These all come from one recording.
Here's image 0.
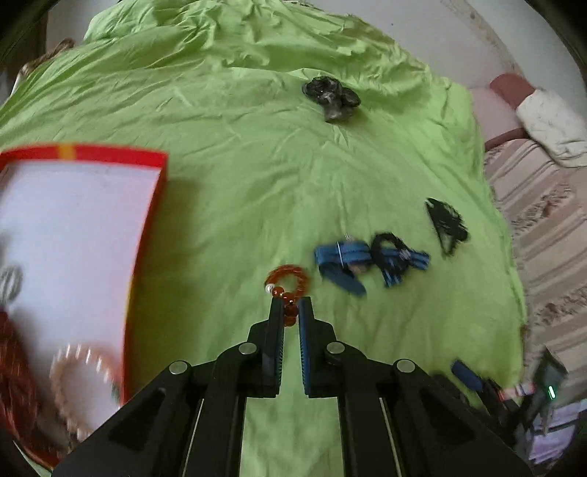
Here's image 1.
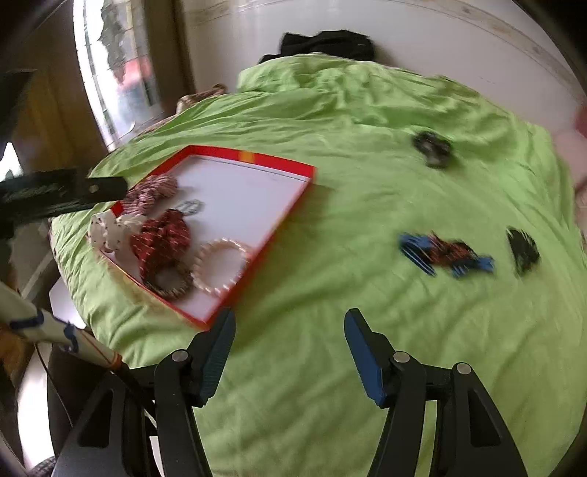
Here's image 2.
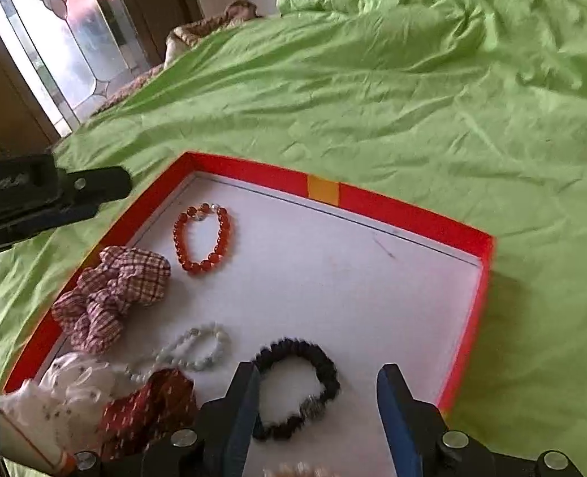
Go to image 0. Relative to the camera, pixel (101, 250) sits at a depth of 12.4 centimeters.
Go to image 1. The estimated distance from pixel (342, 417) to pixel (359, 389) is 2.9 centimeters.
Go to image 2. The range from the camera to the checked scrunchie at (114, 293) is 20.9 centimeters.
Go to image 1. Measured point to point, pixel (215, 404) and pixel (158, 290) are 12.6 centimeters apart.
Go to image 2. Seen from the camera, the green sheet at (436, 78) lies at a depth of 36.7 centimeters.
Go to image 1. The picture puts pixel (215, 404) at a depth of 15.2 centimeters.
